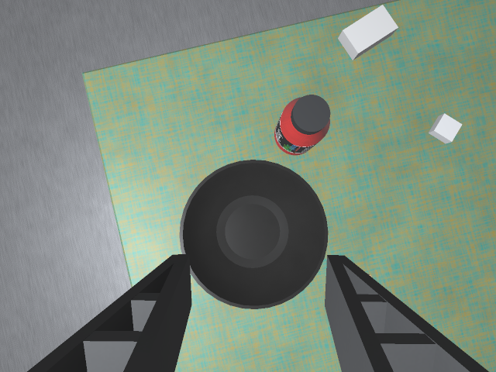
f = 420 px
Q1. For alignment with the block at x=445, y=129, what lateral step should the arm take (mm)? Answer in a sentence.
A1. Laterally, the block at x=445, y=129 lies away from the gripper tips by 187 millimetres right.

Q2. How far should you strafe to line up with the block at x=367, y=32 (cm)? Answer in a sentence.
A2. Lining my fingers up with the block at x=367, y=32 takes a sideways move of 10.8 centimetres right.

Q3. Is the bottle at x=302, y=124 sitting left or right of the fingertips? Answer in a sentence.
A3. The side of the gripper that the bottle at x=302, y=124 is on is the right.

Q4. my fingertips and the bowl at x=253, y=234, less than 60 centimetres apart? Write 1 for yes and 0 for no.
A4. 1

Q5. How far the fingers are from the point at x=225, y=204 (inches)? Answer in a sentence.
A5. Right now, the point at x=225, y=204 is 11.4 inches from the gripper tips.

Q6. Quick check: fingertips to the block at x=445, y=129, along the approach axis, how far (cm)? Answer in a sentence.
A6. The approach-axis offset between the TCP and the block at x=445, y=129 is 30.9 centimetres.

